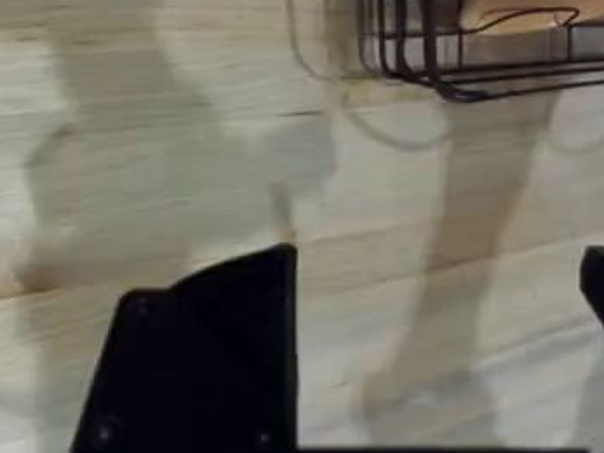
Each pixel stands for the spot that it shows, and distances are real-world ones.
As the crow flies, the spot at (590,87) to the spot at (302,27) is 29.5 centimeters.
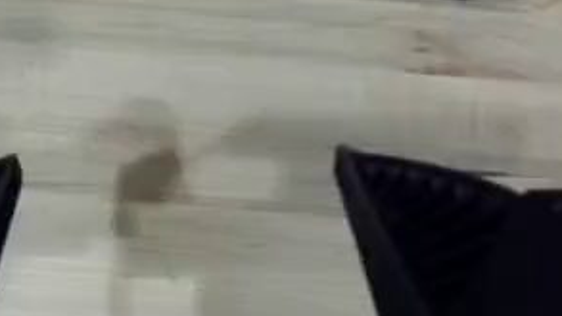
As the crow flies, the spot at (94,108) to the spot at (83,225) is 7.3 centimeters.
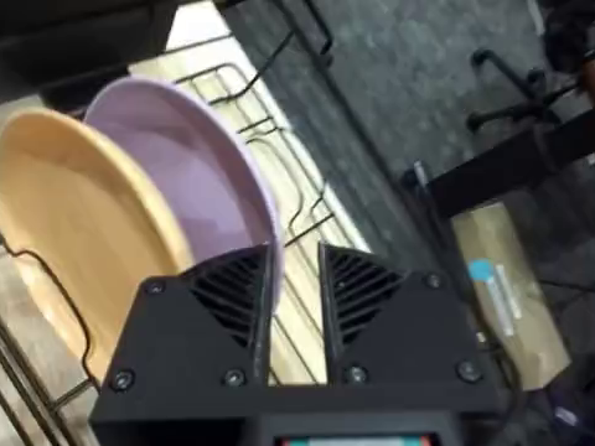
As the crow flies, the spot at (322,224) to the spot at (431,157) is 145.8 centimeters.
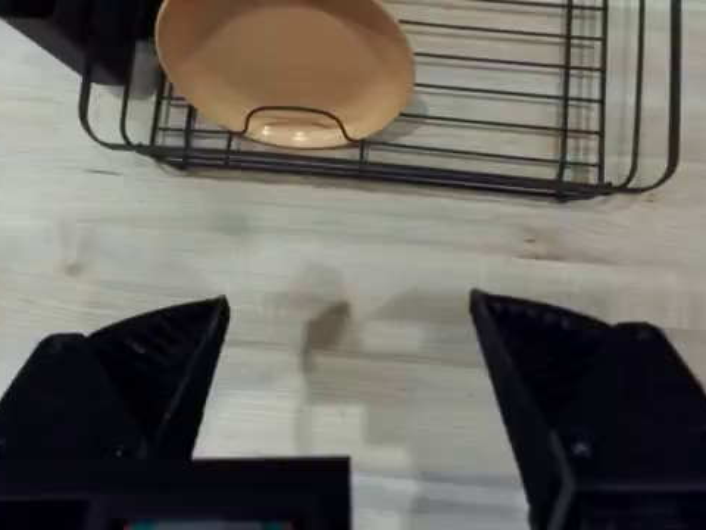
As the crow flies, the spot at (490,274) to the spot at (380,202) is 10.9 centimeters.
